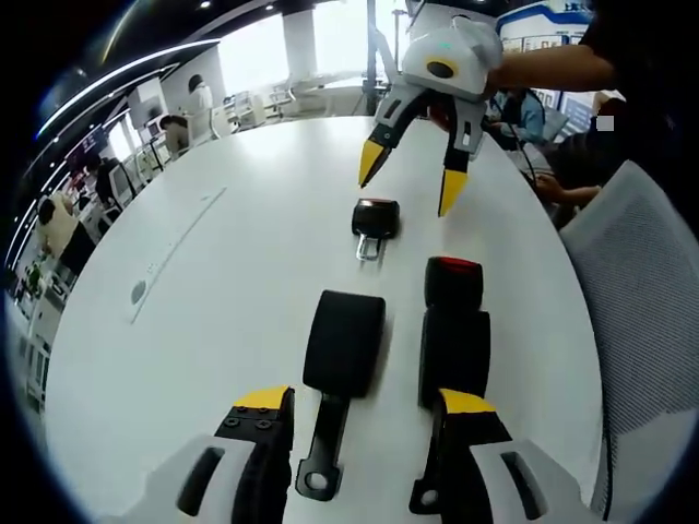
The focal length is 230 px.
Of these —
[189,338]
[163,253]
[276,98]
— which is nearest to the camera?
[189,338]

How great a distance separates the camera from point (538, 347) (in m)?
0.161

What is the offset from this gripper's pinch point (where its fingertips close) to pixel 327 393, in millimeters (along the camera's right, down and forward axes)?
(-26, 19, 27)

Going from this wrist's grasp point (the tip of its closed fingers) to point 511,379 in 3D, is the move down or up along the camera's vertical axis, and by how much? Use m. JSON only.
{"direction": "down", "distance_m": 0.025}

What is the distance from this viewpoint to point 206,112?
5.690 ft

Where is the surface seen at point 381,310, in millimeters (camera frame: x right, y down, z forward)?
(16, 22, 166)

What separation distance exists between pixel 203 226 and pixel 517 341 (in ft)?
1.419

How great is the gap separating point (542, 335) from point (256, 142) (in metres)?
0.740

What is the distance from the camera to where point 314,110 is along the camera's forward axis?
2681 mm

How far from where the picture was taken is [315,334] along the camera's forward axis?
156mm

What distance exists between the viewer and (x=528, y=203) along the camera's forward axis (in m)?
0.293

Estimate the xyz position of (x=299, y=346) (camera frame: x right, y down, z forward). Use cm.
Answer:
(-4.9, 5.5, 18.1)

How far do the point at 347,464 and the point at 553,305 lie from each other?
249 mm

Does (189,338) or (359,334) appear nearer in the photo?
(359,334)

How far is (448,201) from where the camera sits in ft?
0.651

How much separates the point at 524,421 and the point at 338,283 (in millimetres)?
213

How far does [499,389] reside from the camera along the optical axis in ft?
0.481

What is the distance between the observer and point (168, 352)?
0.176m

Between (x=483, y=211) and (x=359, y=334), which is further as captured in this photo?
(x=483, y=211)

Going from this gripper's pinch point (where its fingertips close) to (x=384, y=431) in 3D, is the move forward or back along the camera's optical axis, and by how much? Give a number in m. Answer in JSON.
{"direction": "forward", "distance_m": 0.023}

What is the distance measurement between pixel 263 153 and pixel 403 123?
40.4 cm

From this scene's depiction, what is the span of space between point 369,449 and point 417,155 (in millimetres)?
448

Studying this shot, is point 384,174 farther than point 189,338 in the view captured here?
Yes

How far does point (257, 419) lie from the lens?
72 mm

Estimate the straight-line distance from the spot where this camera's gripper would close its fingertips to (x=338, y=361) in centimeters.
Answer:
3.6

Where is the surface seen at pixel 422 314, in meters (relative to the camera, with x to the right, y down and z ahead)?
(0.054, 0.030, 0.193)

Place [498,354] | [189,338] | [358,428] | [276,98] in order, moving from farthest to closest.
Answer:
[276,98] → [189,338] → [498,354] → [358,428]
